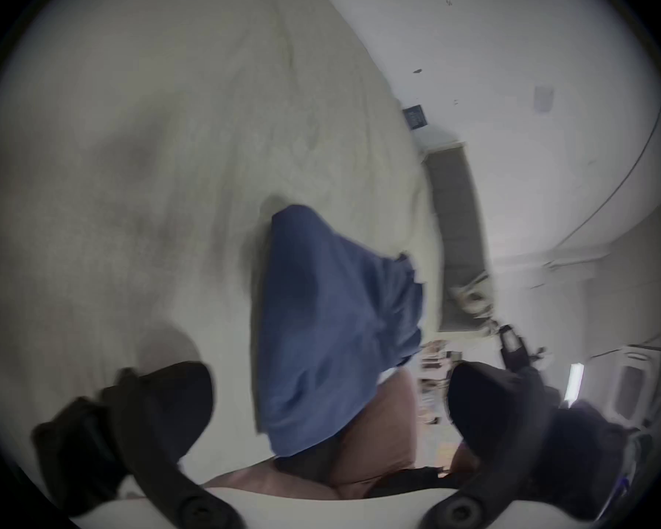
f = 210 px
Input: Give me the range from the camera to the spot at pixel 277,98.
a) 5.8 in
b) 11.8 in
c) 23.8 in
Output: a) 5.8 in
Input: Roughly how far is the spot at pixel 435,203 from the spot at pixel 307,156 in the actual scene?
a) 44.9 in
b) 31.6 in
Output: a) 44.9 in
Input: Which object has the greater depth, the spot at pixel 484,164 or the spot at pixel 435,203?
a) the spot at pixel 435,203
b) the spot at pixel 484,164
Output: b) the spot at pixel 484,164
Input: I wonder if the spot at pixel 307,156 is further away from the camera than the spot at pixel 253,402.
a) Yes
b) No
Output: a) Yes
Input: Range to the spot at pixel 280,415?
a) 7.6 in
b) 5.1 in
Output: b) 5.1 in
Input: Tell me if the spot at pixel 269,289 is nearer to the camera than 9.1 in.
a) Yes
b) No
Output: a) Yes
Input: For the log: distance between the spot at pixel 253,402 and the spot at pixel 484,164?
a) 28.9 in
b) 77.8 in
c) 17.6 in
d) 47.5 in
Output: b) 77.8 in
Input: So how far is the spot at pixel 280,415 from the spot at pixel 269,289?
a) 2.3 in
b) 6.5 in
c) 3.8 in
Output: c) 3.8 in
